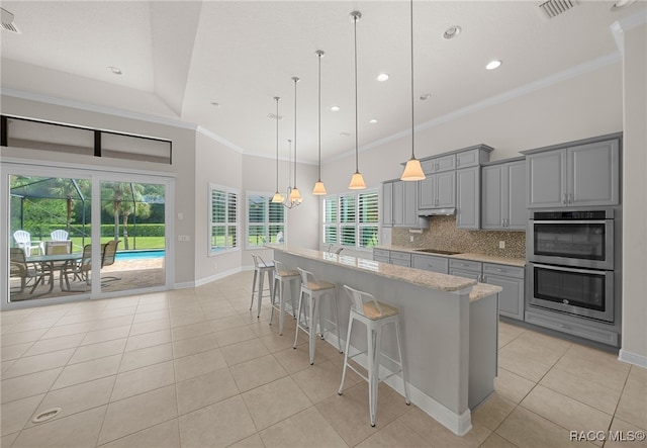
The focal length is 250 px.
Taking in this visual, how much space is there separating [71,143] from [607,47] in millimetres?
7892

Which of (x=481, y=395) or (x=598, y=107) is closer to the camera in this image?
(x=481, y=395)

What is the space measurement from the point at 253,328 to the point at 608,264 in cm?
427

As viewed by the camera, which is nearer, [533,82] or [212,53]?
[212,53]

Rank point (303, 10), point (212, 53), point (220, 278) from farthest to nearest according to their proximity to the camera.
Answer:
point (220, 278) > point (212, 53) > point (303, 10)

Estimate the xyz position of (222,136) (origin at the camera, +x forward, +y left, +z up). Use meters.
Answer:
(6.10, 2.44, 2.13)

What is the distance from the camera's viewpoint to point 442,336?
6.12 ft

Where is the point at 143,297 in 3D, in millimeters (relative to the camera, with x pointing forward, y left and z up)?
(4777, 3425, -1401)

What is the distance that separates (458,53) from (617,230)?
2.63m

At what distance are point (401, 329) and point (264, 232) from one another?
5956mm

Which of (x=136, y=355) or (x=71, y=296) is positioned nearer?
(x=136, y=355)

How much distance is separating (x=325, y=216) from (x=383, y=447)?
6.87 m

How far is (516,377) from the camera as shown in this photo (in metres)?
2.37

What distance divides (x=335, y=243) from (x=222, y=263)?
332 centimetres

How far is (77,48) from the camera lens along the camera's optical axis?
10.5 feet

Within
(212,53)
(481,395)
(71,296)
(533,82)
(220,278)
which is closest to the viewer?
(481,395)

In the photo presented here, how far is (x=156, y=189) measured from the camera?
5.19 meters

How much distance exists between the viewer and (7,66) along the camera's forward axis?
349cm

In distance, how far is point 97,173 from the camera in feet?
15.2

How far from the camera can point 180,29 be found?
8.97 feet

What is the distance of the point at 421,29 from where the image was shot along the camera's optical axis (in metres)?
2.64

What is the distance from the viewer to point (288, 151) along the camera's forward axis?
23.8ft

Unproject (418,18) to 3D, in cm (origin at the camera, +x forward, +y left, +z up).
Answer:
(249, -94, 203)
